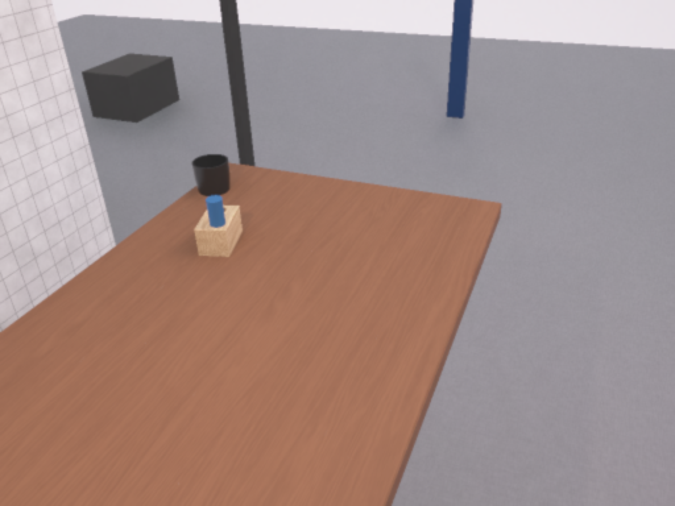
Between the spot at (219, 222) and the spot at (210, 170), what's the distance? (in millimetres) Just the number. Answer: 194
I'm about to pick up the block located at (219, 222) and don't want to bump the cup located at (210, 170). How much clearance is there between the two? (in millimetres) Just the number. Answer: 117
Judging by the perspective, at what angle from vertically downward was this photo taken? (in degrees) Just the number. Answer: 58
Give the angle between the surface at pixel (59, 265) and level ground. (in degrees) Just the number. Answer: 90
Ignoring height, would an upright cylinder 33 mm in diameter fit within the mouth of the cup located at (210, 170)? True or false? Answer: True
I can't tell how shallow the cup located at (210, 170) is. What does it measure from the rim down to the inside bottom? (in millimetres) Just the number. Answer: 47
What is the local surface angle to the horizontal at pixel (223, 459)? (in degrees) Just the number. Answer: 0
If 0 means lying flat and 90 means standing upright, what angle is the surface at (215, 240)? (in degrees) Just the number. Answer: 90
